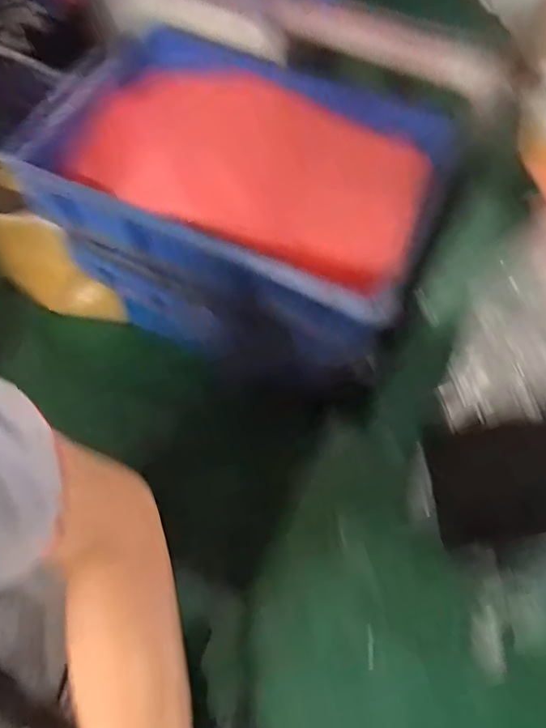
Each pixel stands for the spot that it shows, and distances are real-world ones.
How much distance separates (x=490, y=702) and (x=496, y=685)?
12mm

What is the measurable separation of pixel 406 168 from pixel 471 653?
0.75 meters

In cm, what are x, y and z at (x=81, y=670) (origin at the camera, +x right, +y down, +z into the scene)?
(-10.9, 17.5, 29.2)

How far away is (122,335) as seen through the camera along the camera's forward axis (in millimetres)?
1154

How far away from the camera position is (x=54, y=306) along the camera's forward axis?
1178 mm

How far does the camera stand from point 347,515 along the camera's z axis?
1.475 ft

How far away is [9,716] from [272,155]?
0.87m

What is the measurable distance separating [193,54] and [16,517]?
2.791 feet

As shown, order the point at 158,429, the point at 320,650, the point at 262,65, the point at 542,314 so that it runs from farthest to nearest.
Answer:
the point at 158,429, the point at 262,65, the point at 542,314, the point at 320,650

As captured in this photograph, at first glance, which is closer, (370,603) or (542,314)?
(370,603)

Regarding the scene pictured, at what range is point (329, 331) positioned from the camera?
0.74 m

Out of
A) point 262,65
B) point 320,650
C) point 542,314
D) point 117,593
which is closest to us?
point 117,593

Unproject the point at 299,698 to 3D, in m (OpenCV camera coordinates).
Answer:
(0.020, 0.254, 0.395)

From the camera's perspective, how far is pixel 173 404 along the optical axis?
1.09 metres

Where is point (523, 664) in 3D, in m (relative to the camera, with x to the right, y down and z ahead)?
(0.177, 0.212, 0.370)

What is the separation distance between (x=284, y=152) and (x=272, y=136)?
3.6 centimetres

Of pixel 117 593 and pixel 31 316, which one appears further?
pixel 31 316

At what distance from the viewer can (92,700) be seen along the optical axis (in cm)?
28.8

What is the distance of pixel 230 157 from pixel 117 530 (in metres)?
0.77

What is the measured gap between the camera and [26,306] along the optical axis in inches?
44.78

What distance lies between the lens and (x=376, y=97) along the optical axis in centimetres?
84.5

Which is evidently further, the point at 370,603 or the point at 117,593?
the point at 370,603

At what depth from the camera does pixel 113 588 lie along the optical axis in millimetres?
308
